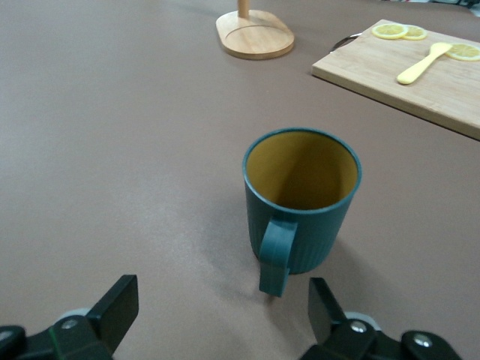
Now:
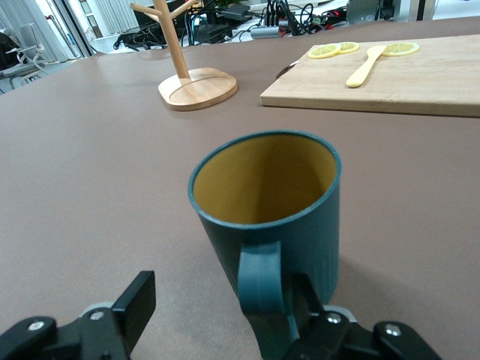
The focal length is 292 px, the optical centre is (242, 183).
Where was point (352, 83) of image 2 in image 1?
[403, 79]
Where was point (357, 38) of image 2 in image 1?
[428, 24]
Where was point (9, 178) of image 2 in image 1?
[71, 82]
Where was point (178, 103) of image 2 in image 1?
[233, 47]
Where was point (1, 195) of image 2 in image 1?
[65, 97]
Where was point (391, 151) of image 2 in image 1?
[411, 158]
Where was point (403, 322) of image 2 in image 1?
[364, 292]
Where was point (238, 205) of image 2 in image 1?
[272, 176]
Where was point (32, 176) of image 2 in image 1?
[92, 86]
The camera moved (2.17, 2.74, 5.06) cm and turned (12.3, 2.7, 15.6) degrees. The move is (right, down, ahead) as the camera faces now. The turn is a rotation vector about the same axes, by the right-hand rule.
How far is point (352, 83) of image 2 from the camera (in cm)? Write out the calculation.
Same point in image 1: (403, 79)
Lens distortion: small
With the camera's turn undone = (403, 79) rotated by (-12.3, -2.7, -15.6) degrees = (354, 113)
Parallax in y = 113 - 83 = 30 px
Pixels from centre = 113 - 183 = -70 px
Depth = (focal length * move down - pixels from centre * move ahead) / parallax = (292 * 2.74 - (-70) * 5.06) / 30 = (800.08 - (-354.2)) / 30 = 1154.28 / 30 = 38.5 cm
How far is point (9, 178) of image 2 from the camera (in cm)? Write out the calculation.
Same point in image 1: (71, 82)
Lens distortion: small
With the camera's turn undone = (71, 82) rotated by (-12.3, -2.7, -15.6) degrees = (46, 196)
Parallax in x = 46 - 9 = 37 px
Pixels from centre = 46 - 242 = -196 px
Depth = (focal length * move right - pixels from centre * move ahead) / parallax = (292 * 2.17 - (-196) * 5.06) / 37 = (633.64 - (-991.76)) / 37 = 1625.4 / 37 = 43.9 cm
